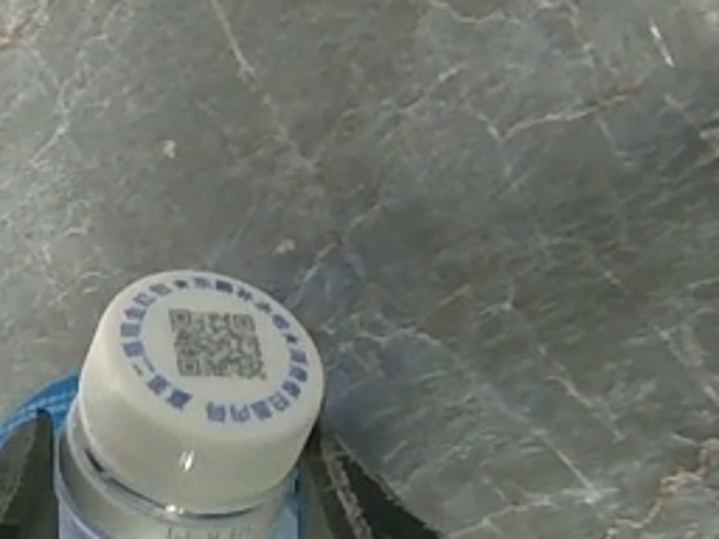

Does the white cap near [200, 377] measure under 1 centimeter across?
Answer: No.
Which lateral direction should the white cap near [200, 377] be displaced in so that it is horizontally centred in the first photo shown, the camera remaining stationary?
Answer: Right.
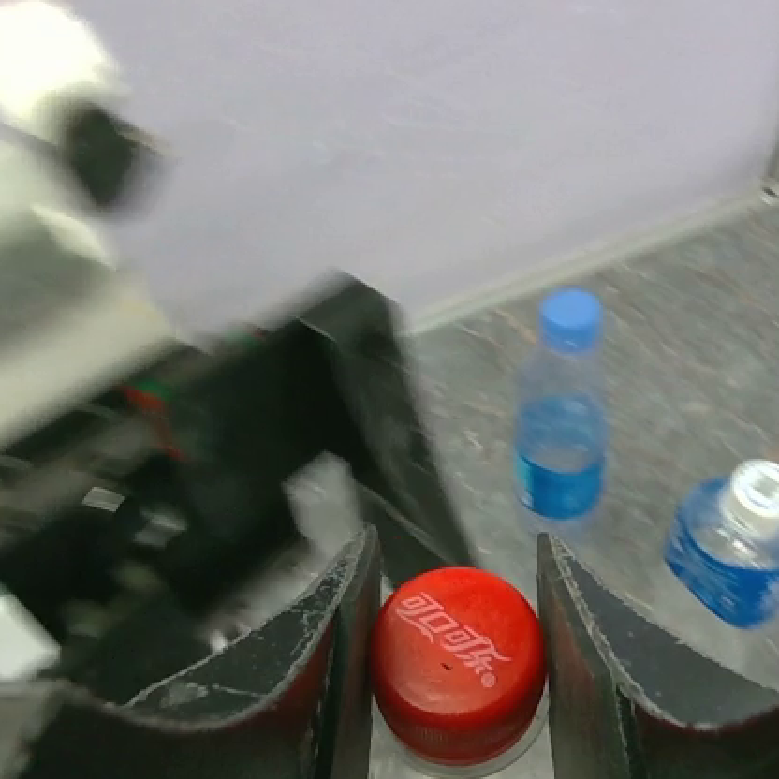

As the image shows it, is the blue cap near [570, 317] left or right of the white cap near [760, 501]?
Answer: Left.
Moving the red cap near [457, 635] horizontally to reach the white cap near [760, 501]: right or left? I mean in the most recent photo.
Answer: Right.
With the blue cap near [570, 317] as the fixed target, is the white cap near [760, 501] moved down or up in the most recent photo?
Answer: Up.
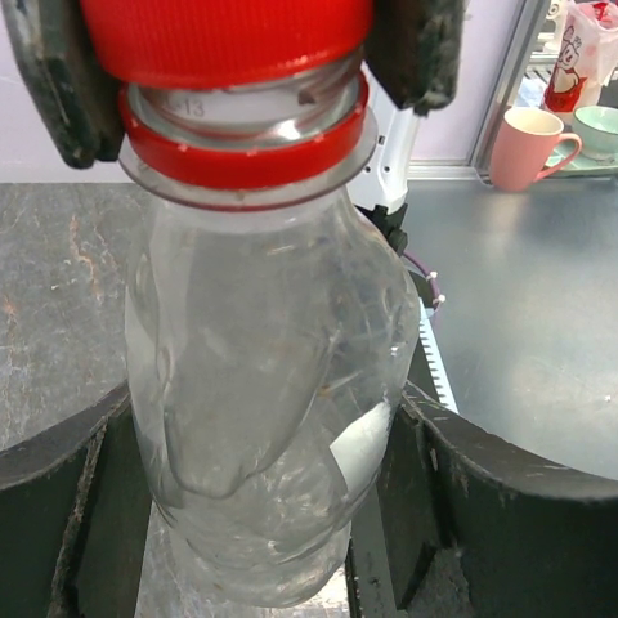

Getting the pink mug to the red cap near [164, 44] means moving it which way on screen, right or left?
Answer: Left.
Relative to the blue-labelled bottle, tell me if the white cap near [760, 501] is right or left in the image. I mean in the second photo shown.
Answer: Right.
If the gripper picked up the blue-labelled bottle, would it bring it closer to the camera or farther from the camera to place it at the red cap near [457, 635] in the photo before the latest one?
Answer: Closer.
